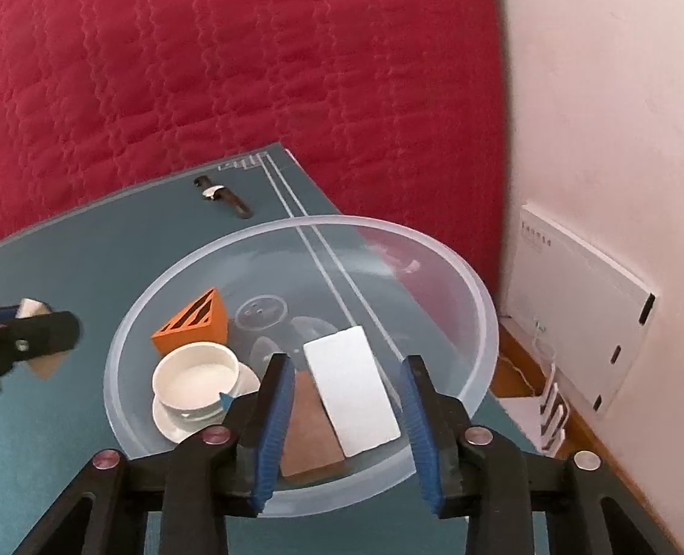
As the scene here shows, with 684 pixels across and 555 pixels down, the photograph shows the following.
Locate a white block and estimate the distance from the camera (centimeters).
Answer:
(349, 390), 17.0 centimeters

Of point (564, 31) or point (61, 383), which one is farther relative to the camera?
point (564, 31)

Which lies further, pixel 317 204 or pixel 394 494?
pixel 317 204

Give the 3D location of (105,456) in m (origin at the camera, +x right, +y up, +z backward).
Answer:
(-0.054, -0.041, -0.066)

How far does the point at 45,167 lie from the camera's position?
0.50 metres

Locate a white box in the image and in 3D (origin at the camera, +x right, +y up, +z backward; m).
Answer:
(586, 293), at (0.500, -0.036, -0.651)

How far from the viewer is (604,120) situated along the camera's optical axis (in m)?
0.49

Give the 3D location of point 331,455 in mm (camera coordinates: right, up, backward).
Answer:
(-5, -78, -151)

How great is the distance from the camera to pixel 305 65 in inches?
22.35

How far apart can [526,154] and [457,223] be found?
0.749 feet

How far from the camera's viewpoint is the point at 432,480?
0.234ft

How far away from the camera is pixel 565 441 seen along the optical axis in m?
0.76

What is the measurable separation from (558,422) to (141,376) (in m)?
0.88

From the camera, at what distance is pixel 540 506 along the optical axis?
6.4cm

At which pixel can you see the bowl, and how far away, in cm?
[319,223], 29.1 cm

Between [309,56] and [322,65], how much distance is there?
0.03m

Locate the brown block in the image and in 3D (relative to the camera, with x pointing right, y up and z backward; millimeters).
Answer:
(310, 432), at (-15, -72, -162)

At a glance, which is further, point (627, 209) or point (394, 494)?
point (627, 209)

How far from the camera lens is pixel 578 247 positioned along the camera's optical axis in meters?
0.65

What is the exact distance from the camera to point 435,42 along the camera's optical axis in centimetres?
59.9

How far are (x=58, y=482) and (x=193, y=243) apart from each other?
266 millimetres
